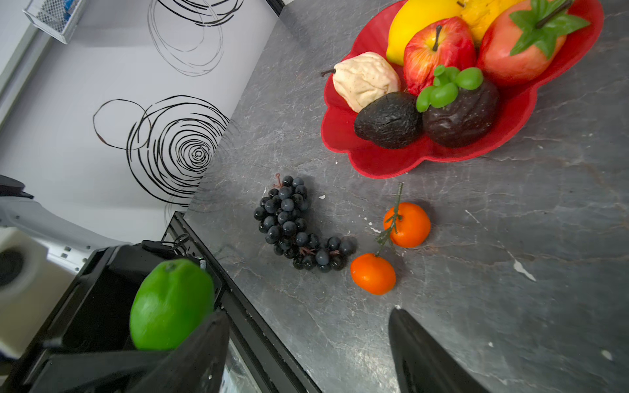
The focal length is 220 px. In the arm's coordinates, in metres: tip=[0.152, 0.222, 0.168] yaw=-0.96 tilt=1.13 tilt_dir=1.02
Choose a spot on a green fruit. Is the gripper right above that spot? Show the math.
Green fruit: at (173, 303)
Going straight down, the gripper lands at: (417, 322)
Offset right in the picture ~ -0.095 m
Offset up in the picture ~ 0.010 m
Picture right, in the arm's axes = (cos(yaw), sin(yaw)) = (cos(-0.96), sin(-0.96)) = (0.574, -0.819)
Picture up, in the arm's axes = (-sin(yaw), cos(yaw)) = (0.819, 0.574)
Move = offset right * picture right + offset up * picture up = -0.095 * (0.574, -0.819) + 0.010 * (0.819, 0.574) = (-0.046, 0.084) m
Target = tip + move = (0.152, 0.222) + (-0.046, 0.084) = (0.106, 0.306) m
Length of the move = sqrt((-0.046)**2 + 0.084**2) = 0.096 m
Lined up (within 0.02 m)? 0.096 >= 0.02, so no
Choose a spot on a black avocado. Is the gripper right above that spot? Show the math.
Black avocado: at (387, 123)
Going straight down, the gripper lands at: (417, 322)
Offset right in the picture ~ 0.028 m (measured in the arm's xy plane; from this camera angle, the point appears left of the landing spot)
Offset up in the picture ~ 0.176 m
Picture right, in the arm's axes = (cos(yaw), sin(yaw)) = (cos(-0.96), sin(-0.96)) = (0.574, -0.819)
Picture up, in the arm's axes = (-sin(yaw), cos(yaw)) = (0.819, 0.574)
Move = offset right * picture right + offset up * picture up = 0.028 * (0.574, -0.819) + 0.176 * (0.819, 0.574) = (0.160, 0.078) m
Target = tip + move = (0.152, 0.222) + (0.160, 0.078) = (0.312, 0.300) m
Length of the move = sqrt(0.160**2 + 0.078**2) = 0.178 m
Lined up (within 0.02 m)? 0.178 >= 0.02, so no
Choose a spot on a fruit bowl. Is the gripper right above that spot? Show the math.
Fruit bowl: at (378, 162)
Going straight down, the gripper lands at: (417, 322)
Offset right in the picture ~ 0.005 m (measured in the arm's xy plane; from this camera angle, the point appears left of the landing spot)
Offset up in the picture ~ 0.149 m
Picture right, in the arm's axes = (cos(yaw), sin(yaw)) = (cos(-0.96), sin(-0.96)) = (0.574, -0.819)
Picture up, in the arm's axes = (-sin(yaw), cos(yaw)) = (0.819, 0.574)
Move = offset right * picture right + offset up * picture up = 0.005 * (0.574, -0.819) + 0.149 * (0.819, 0.574) = (0.125, 0.081) m
Target = tip + move = (0.152, 0.222) + (0.125, 0.081) = (0.277, 0.303) m
Length of the move = sqrt(0.125**2 + 0.081**2) = 0.149 m
Lined up (within 0.02 m)? 0.149 >= 0.02, so no
